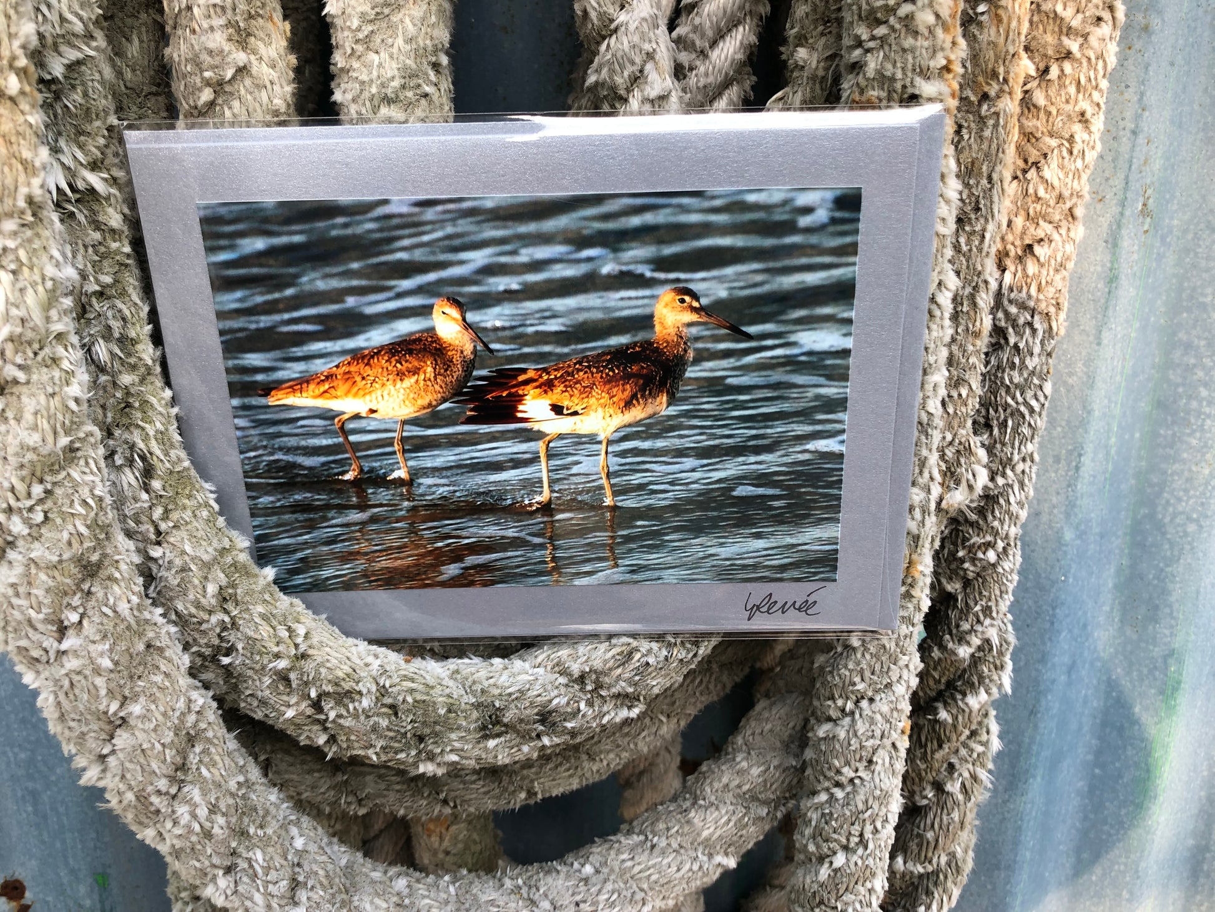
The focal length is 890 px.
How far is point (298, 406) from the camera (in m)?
0.21
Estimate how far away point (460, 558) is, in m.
0.23
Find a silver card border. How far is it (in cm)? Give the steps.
Position in the image: (562, 172)
Edges: (148, 250), (920, 372)
Apparent size = sqrt((920 - 148)^2 + (372 - 250)^2) = 782 px
Real size ≈ 17.5 cm
Distance = focal length * real size / apparent size = 890 * 17.5 / 782 = 19.9 cm
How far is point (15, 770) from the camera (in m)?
0.28
